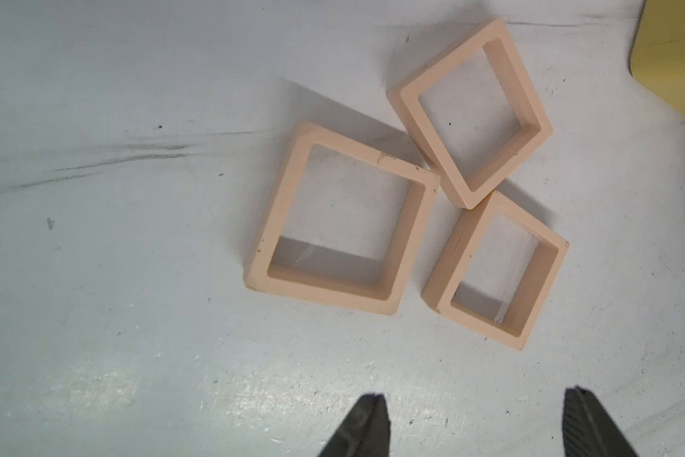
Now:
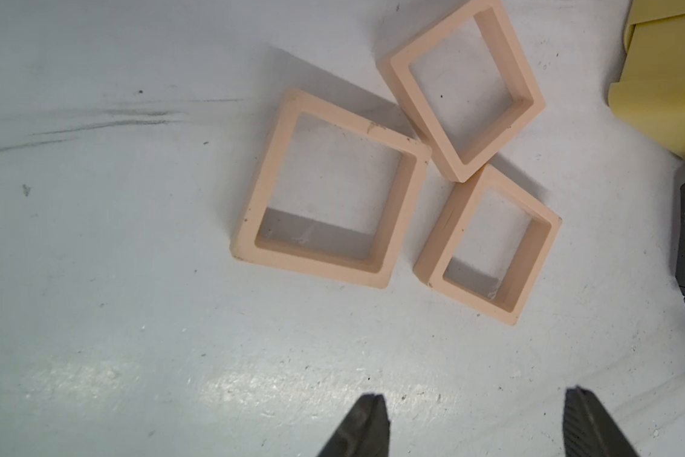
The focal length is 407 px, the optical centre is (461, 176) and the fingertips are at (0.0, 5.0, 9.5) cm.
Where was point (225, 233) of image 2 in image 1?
[238, 263]
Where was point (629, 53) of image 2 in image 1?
[635, 75]
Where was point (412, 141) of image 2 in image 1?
[421, 169]
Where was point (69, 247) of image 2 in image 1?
[89, 278]
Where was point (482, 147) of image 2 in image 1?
[490, 173]
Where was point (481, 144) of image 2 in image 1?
[489, 170]
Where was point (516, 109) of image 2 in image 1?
[523, 135]
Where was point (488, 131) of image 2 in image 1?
[495, 157]
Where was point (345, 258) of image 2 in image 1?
[355, 284]
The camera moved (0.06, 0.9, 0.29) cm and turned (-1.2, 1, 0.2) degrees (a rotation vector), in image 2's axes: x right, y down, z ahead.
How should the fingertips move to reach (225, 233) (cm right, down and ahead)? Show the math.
Same point in image 1: (238, 263)
Lens distortion: small, but non-square pixels can throw off triangulation
Depth ≈ 17.6 cm
Right of the camera ≈ -10.3 cm
Down from the camera ≈ 2.3 cm
From the fingertips = (right, down, depth) − fingertips = (-10.3, 2.3, 17.6) − (0.0, 5.0, 9.5) = (-10.3, -2.7, 8.1) cm
Between the fingers? no
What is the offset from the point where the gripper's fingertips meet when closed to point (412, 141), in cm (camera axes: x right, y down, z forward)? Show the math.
Same point in image 1: (421, 169)
Lens distortion: small, but non-square pixels can throw off triangulation
Depth ≈ 19.5 cm
Right of the camera = (x − centre x) × depth / focal length = (412 − 461) × 19.5 / 407 = -2.3 cm
Down from the camera = (y − centre y) × depth / focal length = (141 − 176) × 19.5 / 407 = -1.7 cm
From the fingertips = (right, down, depth) − fingertips = (-2.3, -1.7, 19.5) − (0.0, 5.0, 9.5) = (-2.3, -6.7, 10.0) cm
Between the fingers? no
